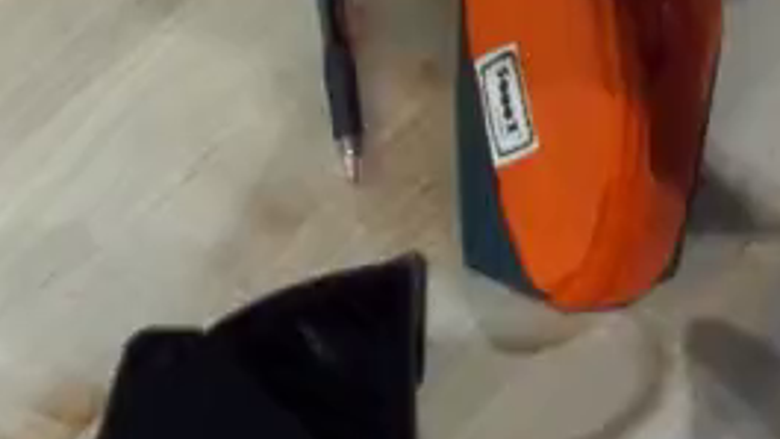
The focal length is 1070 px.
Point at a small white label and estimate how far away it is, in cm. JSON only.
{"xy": [501, 72], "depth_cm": 35.8}
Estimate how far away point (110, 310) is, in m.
0.373
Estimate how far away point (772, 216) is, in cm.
39.5
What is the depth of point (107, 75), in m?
0.391
